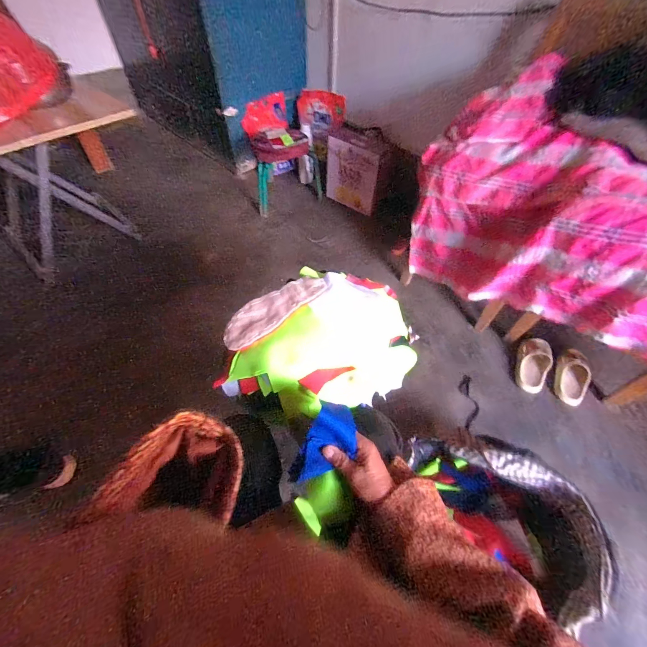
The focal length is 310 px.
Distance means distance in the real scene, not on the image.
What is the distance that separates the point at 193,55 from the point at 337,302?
186.8 centimetres

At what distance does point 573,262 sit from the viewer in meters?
0.738

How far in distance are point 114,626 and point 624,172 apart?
1142mm

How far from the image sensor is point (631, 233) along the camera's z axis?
0.650 meters

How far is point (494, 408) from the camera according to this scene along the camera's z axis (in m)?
1.027

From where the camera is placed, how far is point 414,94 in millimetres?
1464

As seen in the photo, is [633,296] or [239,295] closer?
[633,296]

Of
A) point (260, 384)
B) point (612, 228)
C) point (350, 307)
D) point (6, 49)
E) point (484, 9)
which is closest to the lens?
point (260, 384)

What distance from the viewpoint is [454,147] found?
2.916ft

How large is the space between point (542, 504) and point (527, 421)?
34.7 centimetres

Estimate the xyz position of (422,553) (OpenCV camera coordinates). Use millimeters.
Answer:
(117, 271, 366)

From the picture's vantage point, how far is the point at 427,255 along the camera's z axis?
1.109m

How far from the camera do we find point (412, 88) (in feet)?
4.760

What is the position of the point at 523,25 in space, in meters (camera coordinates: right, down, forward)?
(0.646, -0.963, 1.003)

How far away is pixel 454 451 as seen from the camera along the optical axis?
0.781 m

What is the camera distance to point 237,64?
58.01 inches

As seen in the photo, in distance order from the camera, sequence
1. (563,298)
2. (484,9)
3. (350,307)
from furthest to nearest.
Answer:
(484,9), (563,298), (350,307)

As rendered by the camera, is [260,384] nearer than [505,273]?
Yes

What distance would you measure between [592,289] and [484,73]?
0.992 metres

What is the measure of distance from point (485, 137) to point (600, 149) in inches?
10.50

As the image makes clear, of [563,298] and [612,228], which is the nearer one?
[612,228]

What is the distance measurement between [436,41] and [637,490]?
172.0cm

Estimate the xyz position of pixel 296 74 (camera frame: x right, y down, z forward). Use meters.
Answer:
(-0.138, -1.279, 1.591)
